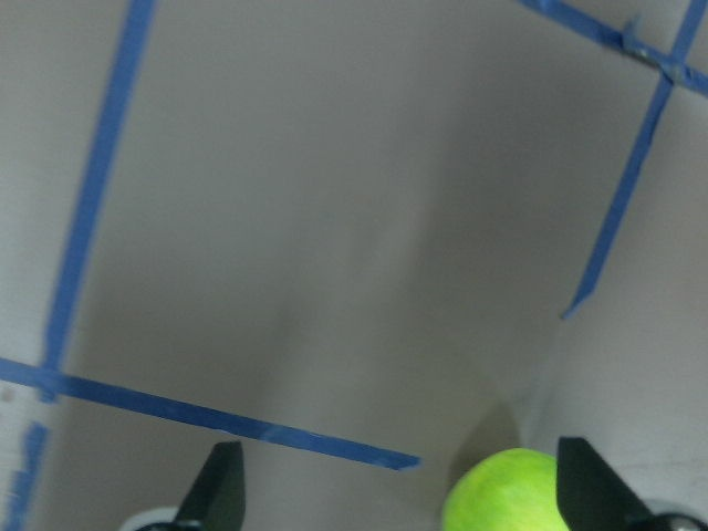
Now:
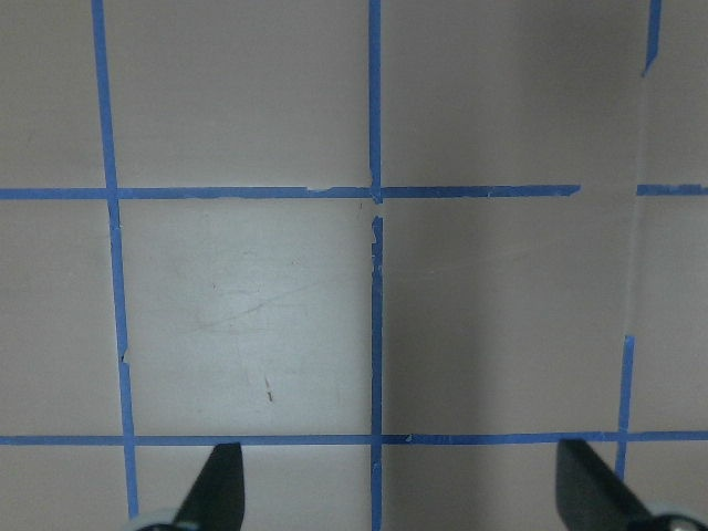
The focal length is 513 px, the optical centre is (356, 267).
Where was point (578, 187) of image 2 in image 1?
[411, 458]
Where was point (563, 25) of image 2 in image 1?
[469, 197]
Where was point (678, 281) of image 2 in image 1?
out of view
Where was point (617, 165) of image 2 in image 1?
[481, 440]
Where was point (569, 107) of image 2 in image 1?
[436, 331]
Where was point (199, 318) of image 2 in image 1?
out of view
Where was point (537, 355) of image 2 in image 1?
out of view
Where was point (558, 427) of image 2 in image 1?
out of view
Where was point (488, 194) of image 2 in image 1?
[260, 433]
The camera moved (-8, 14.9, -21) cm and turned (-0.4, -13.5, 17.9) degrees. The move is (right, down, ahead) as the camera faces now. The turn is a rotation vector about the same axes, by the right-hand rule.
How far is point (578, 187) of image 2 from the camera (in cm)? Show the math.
In image 1: (411, 458)
Lens distortion: small
With the camera's turn undone = (411, 458) rotated by (0.4, 13.5, -17.9) degrees = (598, 420)
Shift in y = 420 - 187 = 233 px
Pixels from centre = 420 - 267 = 153 px
Depth = (focal length · move down - pixels from centre · move ahead) / shift = (513 · 14.9 - 153 · (-21)) / 233 = (7643.7 - (-3213)) / 233 = 10856.7 / 233 = 46.6 cm
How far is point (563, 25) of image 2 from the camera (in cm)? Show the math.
In image 1: (469, 197)
Lens distortion: small
With the camera's turn undone = (469, 197) rotated by (0.4, 13.5, -17.9) degrees = (572, 134)
Shift in y = 134 - 25 = 109 px
Pixels from centre = 134 - 267 = -133 px
Depth = (focal length · move down - pixels from centre · move ahead) / shift = (513 · 14.9 - (-133) · (-21)) / 109 = (7643.7 - 2793) / 109 = 4850.7 / 109 = 44.5 cm
